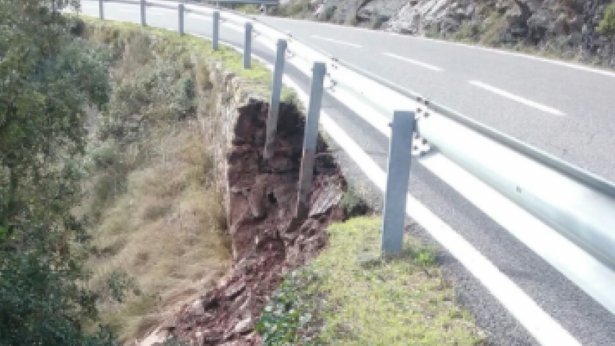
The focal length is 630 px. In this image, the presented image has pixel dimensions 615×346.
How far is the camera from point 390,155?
11.5ft

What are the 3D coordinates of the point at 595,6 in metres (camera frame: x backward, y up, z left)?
(-13.03, 3.44, -5.96)

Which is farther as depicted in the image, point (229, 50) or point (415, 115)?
point (229, 50)

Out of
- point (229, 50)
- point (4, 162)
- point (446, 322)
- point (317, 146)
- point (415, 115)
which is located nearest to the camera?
point (446, 322)

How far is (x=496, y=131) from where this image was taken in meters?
2.77

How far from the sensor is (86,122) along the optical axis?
13.5 meters

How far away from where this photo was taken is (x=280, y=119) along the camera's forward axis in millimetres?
7007

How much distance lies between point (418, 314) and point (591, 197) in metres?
1.21

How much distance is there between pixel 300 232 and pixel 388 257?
1.69m

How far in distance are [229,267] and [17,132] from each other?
9.08 feet

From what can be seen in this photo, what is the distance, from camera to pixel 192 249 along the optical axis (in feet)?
24.8

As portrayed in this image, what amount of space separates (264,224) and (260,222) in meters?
0.18

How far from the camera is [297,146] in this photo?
22.3ft

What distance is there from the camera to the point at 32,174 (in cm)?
810

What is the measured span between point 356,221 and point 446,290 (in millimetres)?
1313

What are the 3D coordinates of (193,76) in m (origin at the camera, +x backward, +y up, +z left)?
(-12.25, 1.87, 2.22)

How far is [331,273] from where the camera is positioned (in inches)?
143

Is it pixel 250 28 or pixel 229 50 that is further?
pixel 229 50

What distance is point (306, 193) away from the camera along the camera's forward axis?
5.69 m

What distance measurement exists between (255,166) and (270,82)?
1.77 m

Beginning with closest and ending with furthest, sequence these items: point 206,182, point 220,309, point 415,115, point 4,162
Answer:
point 415,115
point 220,309
point 4,162
point 206,182

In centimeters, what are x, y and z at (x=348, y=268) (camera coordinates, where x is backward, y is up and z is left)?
(-364, -55, -24)
